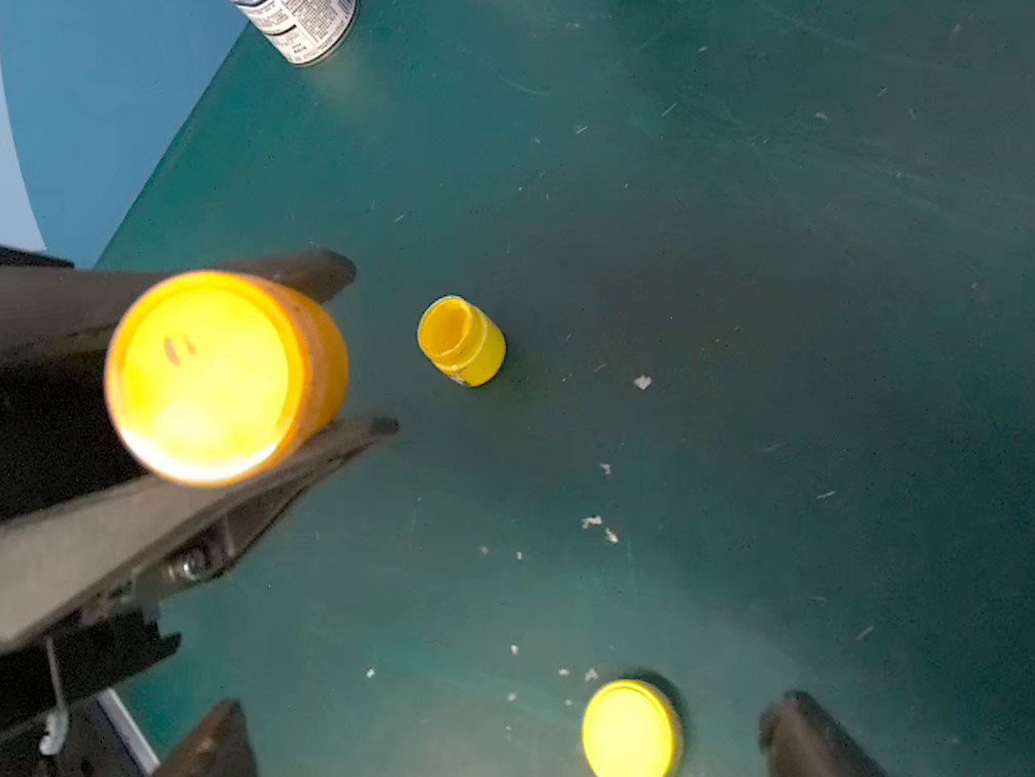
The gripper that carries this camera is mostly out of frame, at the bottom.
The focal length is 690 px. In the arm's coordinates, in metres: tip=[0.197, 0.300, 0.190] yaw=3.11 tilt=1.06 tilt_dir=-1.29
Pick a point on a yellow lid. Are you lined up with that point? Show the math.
Yellow lid: at (628, 719)
Where the gripper would land, going straight down: (751, 767)
Offset right in the picture: about -0.039 m
Offset up in the picture: about 0.014 m
Picture right, in the arm's axes = (cos(yaw), sin(yaw)) = (cos(3.11), sin(3.11)) = (-1.000, 0.032)
Picture up, in the arm's axes = (-sin(yaw), cos(yaw)) = (-0.032, -1.000)
Move = offset right * picture right + offset up * picture up = -0.039 * (-1.000, 0.032) + 0.014 * (-0.032, -1.000) = (0.039, -0.015) m
New position = tip + move = (0.197, 0.300) + (0.039, -0.015) = (0.236, 0.285) m
Distance to move = sqrt(0.039^2 + (-0.015)^2) = 0.042 m
Lined up (within 0.02 m)? 0.042 >= 0.02, so no
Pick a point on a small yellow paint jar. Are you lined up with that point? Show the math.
Small yellow paint jar: at (463, 342)
Where the gripper would land, going straight down: (751, 767)
Offset right in the picture: about -0.095 m
Offset up in the picture: about 0.160 m
Picture right, in the arm's axes = (cos(yaw), sin(yaw)) = (cos(3.11), sin(3.11)) = (-1.000, 0.032)
Picture up, in the arm's axes = (-sin(yaw), cos(yaw)) = (-0.032, -1.000)
Move = offset right * picture right + offset up * picture up = -0.095 * (-1.000, 0.032) + 0.160 * (-0.032, -1.000) = (0.090, -0.163) m
New position = tip + move = (0.197, 0.300) + (0.090, -0.163) = (0.287, 0.137) m
Distance to move = sqrt(0.090^2 + (-0.163)^2) = 0.186 m
Lined up (within 0.02 m)? 0.186 >= 0.02, so no
